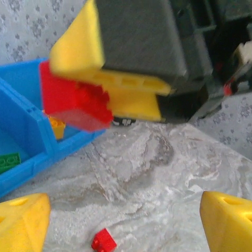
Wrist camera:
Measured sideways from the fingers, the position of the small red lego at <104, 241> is 0.028 m left.
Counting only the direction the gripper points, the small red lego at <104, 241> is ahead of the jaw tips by 0.131 m.
